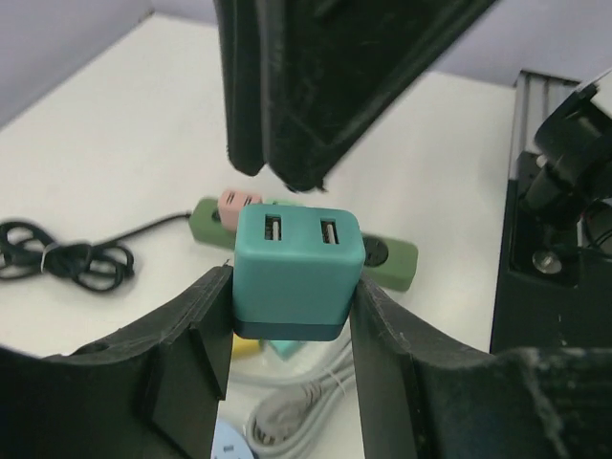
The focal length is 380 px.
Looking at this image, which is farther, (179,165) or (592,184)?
(179,165)

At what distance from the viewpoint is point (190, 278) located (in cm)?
39.9

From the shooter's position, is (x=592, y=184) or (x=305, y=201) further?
(x=305, y=201)

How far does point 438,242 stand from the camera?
1.406 feet

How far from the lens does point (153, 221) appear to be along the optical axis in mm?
443

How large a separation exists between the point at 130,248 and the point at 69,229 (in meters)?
0.085

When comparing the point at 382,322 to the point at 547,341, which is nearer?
the point at 382,322

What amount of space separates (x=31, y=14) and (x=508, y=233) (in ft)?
2.448

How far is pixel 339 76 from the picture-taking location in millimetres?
78

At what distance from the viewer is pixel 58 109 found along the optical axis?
22.31 inches

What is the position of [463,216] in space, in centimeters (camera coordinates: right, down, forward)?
(18.5, -2.0, 45.1)

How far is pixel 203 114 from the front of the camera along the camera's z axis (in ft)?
1.840

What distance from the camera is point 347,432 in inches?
12.38

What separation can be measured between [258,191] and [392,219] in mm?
168

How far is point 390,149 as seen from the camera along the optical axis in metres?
0.517

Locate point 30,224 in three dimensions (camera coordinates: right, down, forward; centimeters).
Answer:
(-31.1, -1.0, 41.1)

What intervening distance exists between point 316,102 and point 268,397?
27.3 centimetres

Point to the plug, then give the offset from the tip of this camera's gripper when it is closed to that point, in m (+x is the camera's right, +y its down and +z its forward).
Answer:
[296,273], offset (0.001, -0.004, -0.039)
